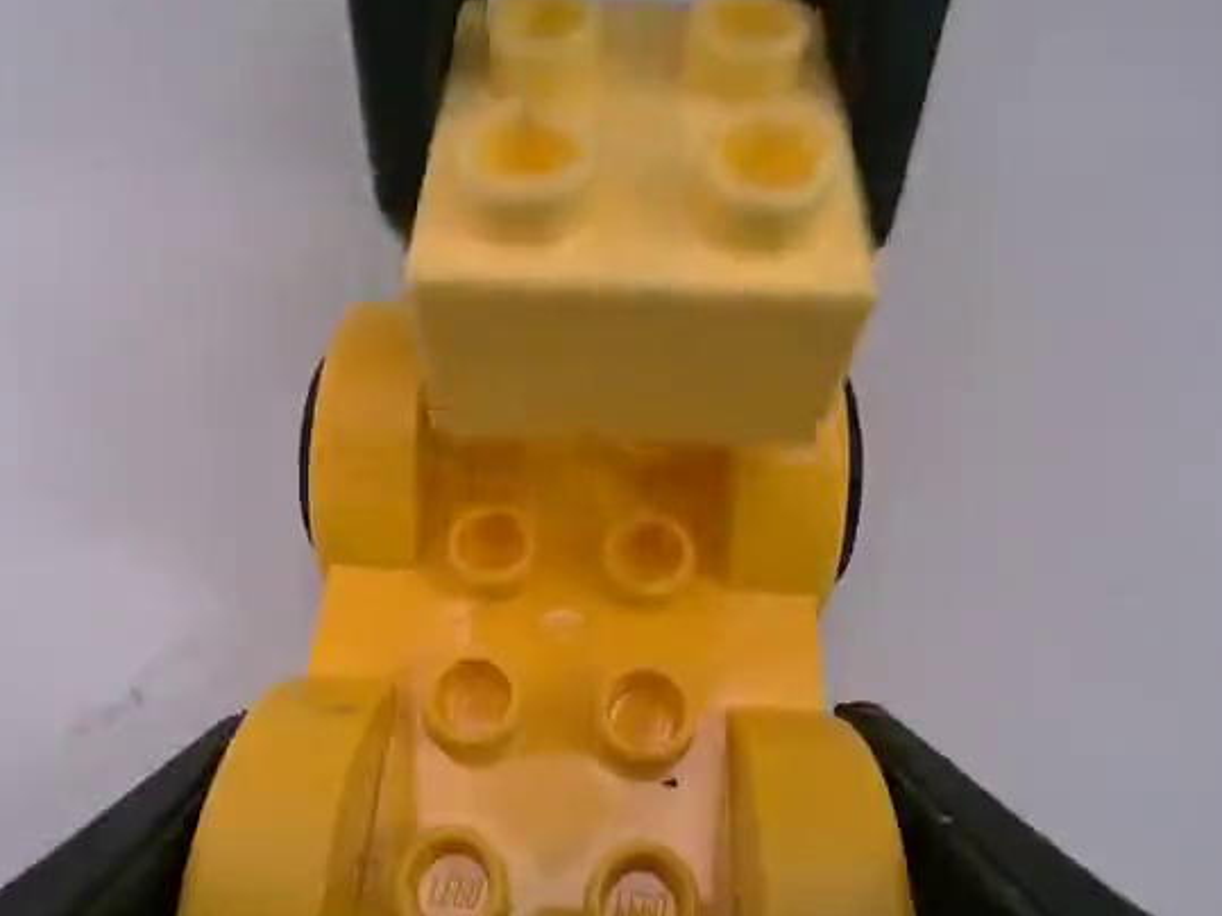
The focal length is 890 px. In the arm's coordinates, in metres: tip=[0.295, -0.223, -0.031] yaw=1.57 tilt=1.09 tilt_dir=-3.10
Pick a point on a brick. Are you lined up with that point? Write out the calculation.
Brick: pixel (638, 352)
Going straight down, the gripper lands at: (550, 758)
Error right in the picture ≈ 0.011 m
Error up in the picture ≈ 0.016 m
Picture right, in the arm's axes = (cos(yaw), sin(yaw)) = (cos(1.57), sin(1.57)) = (0.001, 1.000)
Picture up, in the arm's axes = (-sin(yaw), cos(yaw)) = (-1.000, 0.001)
Move = error right × picture right + error up × picture up = 0.011 × (0.001, 1.000) + 0.016 × (-1.000, 0.001) = (-0.016, 0.011) m
Target = tip + move = (0.295, -0.223) + (-0.016, 0.011) = (0.279, -0.212) m
Distance to move = √((-0.016)² + 0.011²) = 0.019 m
Lined up (within 0.02 m)? 0.019 < 0.02, so yes
